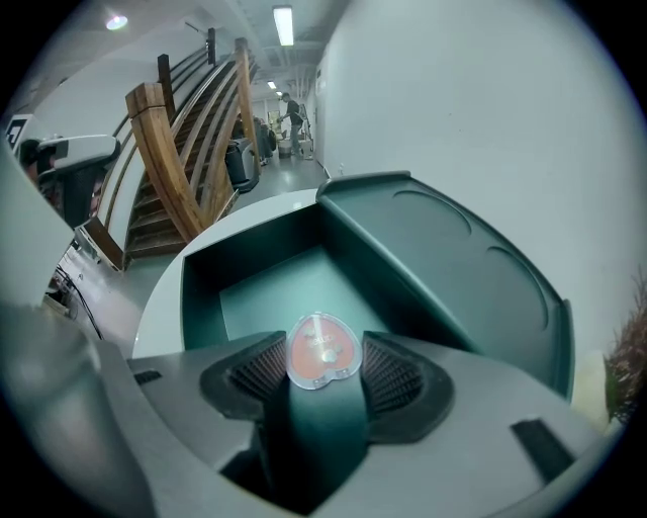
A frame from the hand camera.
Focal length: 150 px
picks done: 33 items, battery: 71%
From where this photo was taken, how far away is the small heart-shaped compact @ (324, 351)? Tell me briefly. Close to 10 centimeters.
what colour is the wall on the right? The wall on the right is white.
Give me the range from the camera to the point at (272, 213). Tell me briefly. Depth: 24 centimeters.
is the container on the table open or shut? It's open, with the lid off to the side.
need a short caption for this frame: Gripper holding a heart-shaped compact over a box
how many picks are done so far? 33 items
Camera-to-box @ (254, 294) range? Tell me briefly. Estimated at 14 centimeters.
Give an estimate of the distance between the point at (446, 306) and the small heart-shaped compact @ (324, 351). Tell me briefly. About 8 centimeters.
